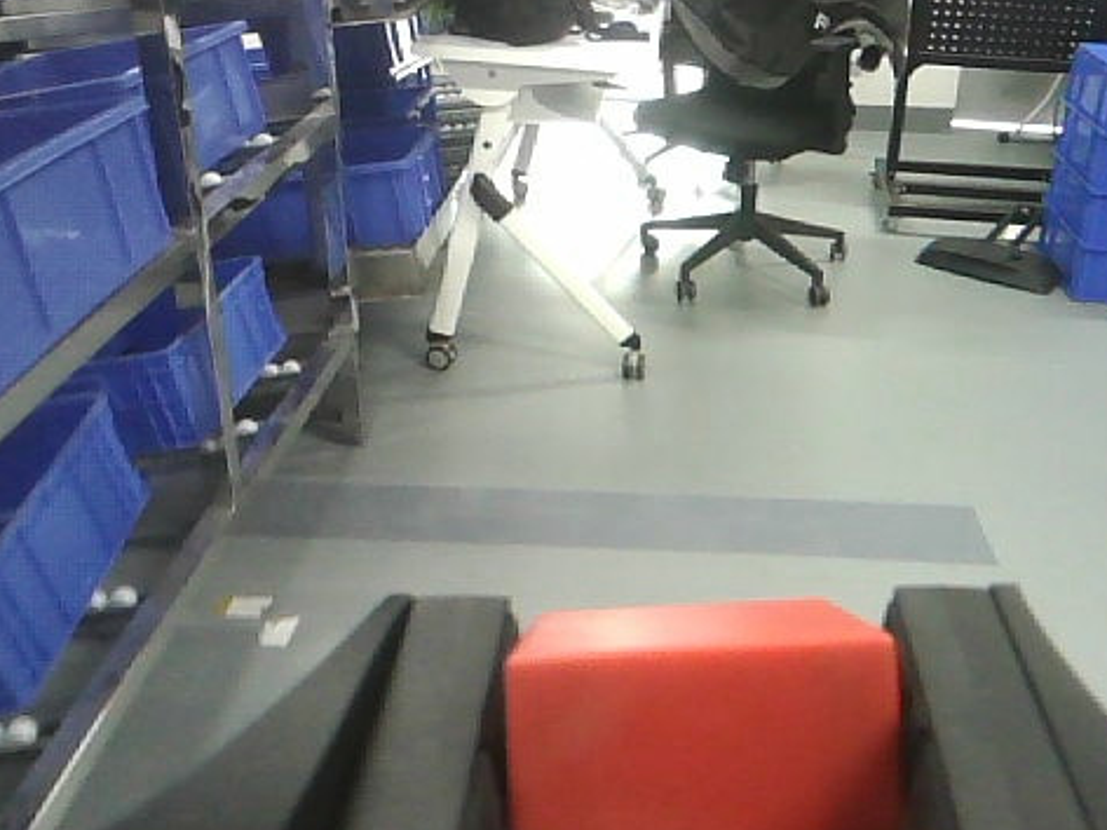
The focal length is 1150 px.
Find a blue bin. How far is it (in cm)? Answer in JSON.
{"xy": [69, 202], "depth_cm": 111.3}
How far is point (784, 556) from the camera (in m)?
2.012
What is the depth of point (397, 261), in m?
2.282
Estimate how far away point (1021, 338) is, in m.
2.962
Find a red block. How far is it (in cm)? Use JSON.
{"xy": [707, 772], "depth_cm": 9.5}
